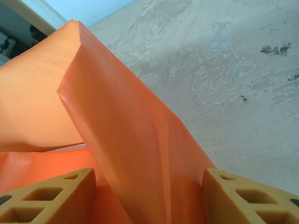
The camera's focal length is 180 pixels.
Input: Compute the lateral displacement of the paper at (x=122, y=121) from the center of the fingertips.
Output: Left: 1.1 centimeters
